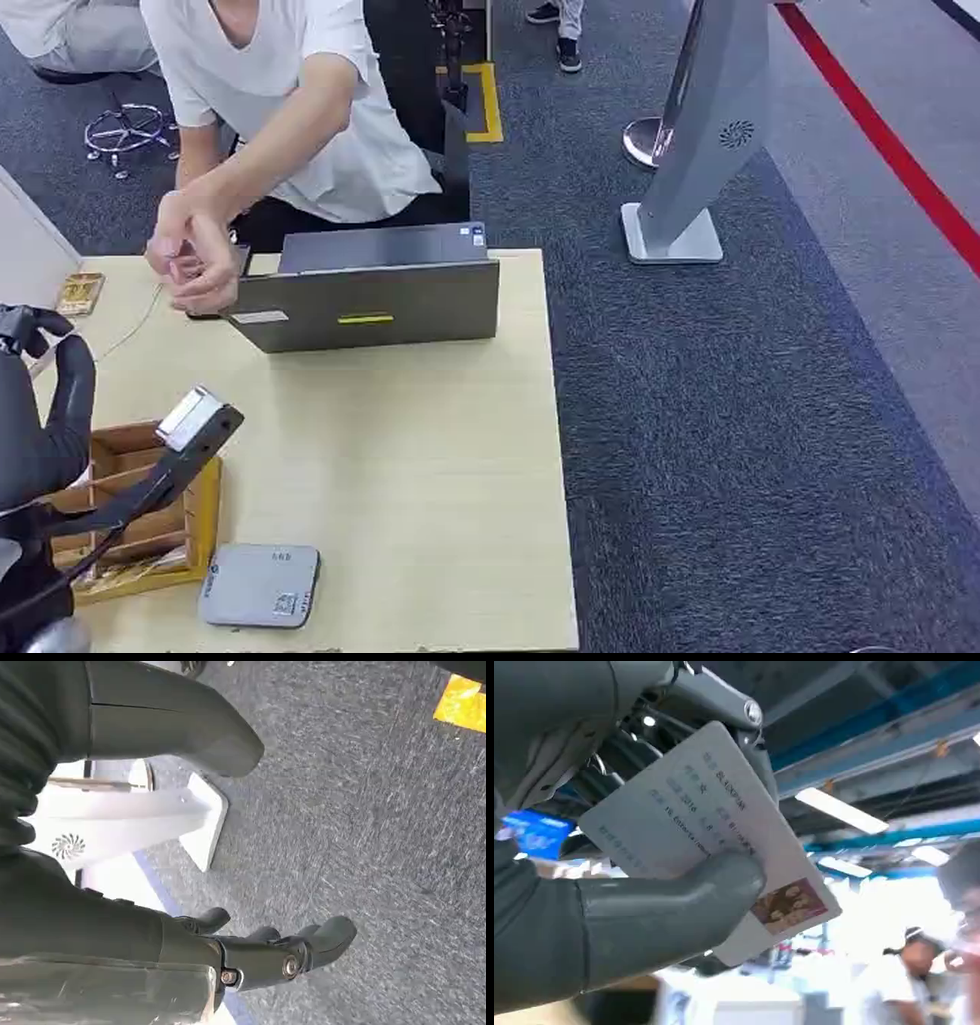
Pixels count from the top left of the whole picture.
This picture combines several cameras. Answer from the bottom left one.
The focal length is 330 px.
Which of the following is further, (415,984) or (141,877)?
(141,877)

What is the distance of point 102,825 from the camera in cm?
105.2

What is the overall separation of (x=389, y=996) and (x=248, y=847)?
0.59 metres

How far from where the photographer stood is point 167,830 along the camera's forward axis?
3.888 feet

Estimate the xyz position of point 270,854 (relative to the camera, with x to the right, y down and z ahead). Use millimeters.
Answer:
(85, 37, 1019)

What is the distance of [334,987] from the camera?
0.84m

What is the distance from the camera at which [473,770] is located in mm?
576

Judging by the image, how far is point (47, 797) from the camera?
41.64 inches

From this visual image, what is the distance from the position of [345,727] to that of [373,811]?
0.22 m

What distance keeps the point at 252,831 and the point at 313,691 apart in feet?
1.49

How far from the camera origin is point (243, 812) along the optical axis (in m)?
1.12

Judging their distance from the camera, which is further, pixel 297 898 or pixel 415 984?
pixel 297 898

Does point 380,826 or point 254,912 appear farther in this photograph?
point 254,912

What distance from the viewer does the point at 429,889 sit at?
2.111 ft

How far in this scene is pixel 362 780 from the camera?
2.492 feet

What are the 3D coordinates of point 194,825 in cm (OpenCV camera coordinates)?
(-17.4, -6.4, 124.0)

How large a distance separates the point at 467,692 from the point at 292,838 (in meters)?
0.52
